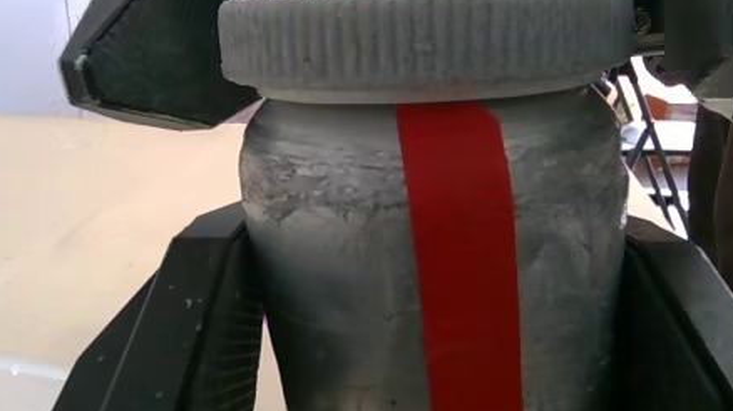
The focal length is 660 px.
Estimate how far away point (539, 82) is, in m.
0.067
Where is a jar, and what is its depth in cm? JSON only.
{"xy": [430, 345], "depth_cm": 7.0}
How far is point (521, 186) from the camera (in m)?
0.066
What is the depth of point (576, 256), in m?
0.070
